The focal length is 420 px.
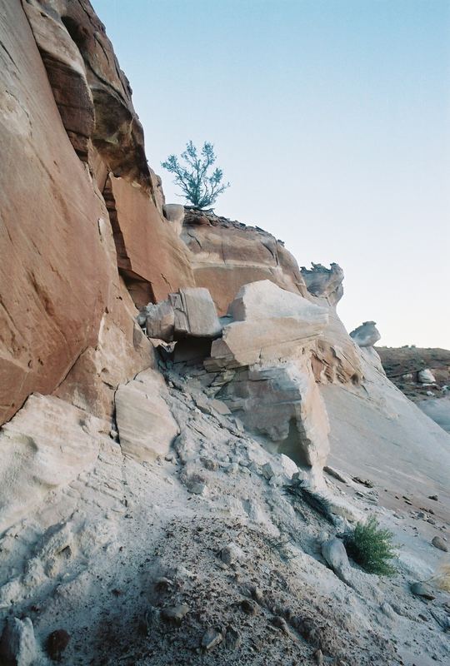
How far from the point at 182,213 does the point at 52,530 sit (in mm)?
10776

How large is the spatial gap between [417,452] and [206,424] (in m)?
8.02

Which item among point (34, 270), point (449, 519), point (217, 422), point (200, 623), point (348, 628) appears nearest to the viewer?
point (200, 623)

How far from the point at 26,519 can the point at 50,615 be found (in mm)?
736

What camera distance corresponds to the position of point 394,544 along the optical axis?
506 centimetres

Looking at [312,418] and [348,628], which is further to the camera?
[312,418]

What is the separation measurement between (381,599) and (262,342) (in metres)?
3.48

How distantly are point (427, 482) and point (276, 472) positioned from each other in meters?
5.83

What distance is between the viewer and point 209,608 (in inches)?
93.6

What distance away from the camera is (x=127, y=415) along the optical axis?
4.43 metres

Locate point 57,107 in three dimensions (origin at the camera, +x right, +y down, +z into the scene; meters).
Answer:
(-1.75, -2.35, 4.33)

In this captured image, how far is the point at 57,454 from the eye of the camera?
3311 millimetres

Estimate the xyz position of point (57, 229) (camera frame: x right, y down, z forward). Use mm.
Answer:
(-1441, -890, 3566)

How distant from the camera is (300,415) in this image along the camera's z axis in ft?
18.5

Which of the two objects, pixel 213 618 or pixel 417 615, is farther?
pixel 417 615

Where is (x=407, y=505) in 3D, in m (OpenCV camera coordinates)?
(3.10, 2.93, 7.04)

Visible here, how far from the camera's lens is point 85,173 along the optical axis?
4695 millimetres

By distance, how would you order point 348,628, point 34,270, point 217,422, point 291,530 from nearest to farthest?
1. point 348,628
2. point 34,270
3. point 291,530
4. point 217,422

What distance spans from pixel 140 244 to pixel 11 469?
6.39m

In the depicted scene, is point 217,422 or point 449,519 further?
point 449,519

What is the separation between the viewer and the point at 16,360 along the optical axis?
3.15m

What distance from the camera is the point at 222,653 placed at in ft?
6.97

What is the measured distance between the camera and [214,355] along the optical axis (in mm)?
5887
